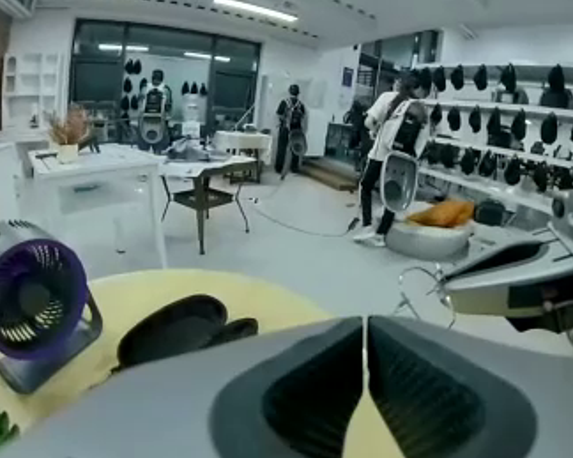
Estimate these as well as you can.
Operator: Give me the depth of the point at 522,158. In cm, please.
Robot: Depth: 161 cm.
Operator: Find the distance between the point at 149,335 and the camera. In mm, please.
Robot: 362 mm or so.
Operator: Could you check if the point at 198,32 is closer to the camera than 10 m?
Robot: yes
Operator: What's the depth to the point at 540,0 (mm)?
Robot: The depth is 1334 mm.
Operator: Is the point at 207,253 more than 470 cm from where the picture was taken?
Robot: no
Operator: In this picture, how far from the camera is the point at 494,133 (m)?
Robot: About 1.83 m from the camera.
